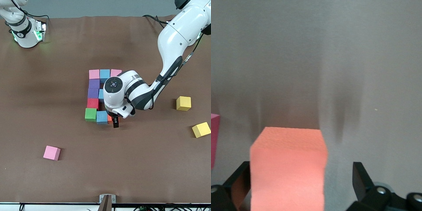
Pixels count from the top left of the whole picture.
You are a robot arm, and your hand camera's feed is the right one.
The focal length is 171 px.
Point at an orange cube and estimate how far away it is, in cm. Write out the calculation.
Position in the image: (288, 167)
Opposite edges: (250, 169), (324, 169)
Apparent size = 324 - 250 = 74 px
Actual size: about 5.4 cm
Depth = focal length * actual size / apparent size = 171 * 5.4 / 74 = 12.5 cm
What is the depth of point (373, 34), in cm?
17.9
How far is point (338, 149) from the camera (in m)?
0.194
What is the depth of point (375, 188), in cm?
10.7
